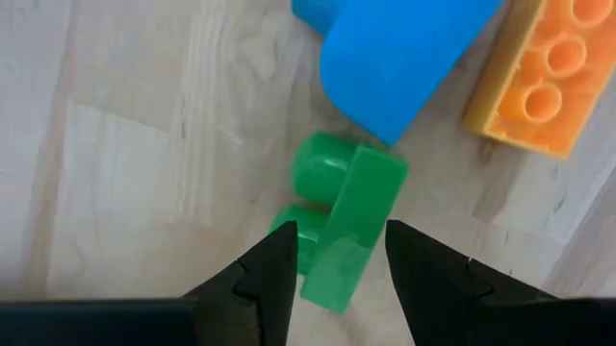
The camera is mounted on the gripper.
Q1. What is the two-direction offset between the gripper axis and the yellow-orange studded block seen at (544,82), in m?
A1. right 0.069 m, up 0.050 m

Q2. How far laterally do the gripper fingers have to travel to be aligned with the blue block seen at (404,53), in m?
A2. right 0.018 m

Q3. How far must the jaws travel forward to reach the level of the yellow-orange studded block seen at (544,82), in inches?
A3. approximately 0.5 in

